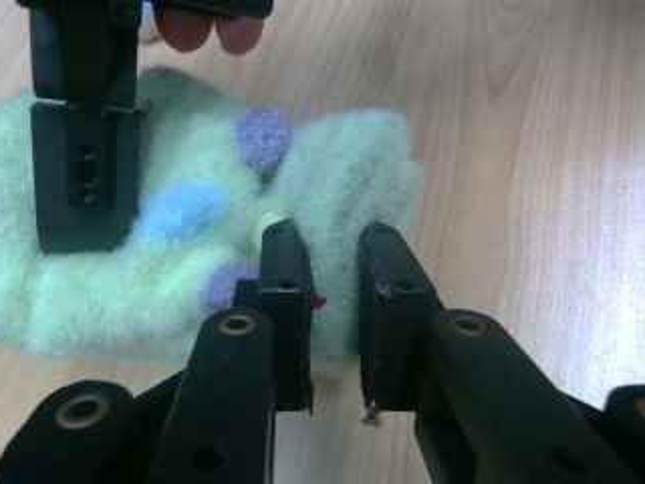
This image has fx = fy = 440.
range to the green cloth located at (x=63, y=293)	11 cm
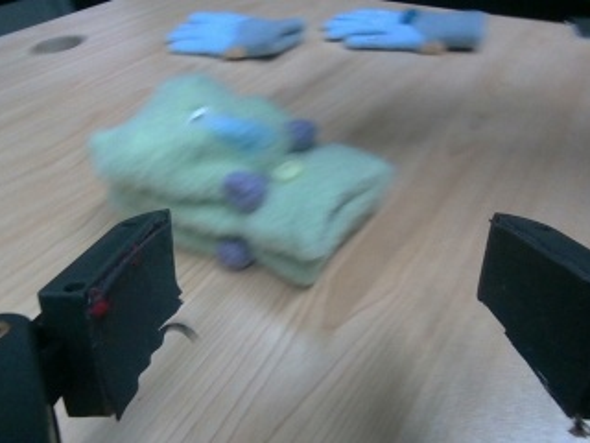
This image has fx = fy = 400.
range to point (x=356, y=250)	17 cm
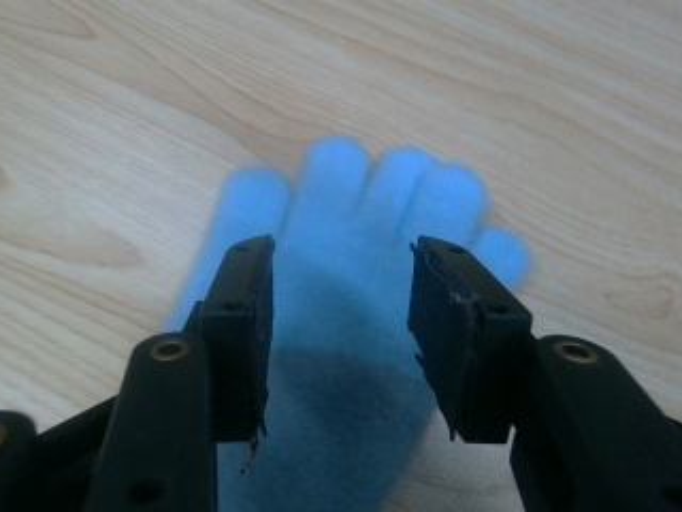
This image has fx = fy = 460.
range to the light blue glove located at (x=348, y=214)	13 cm
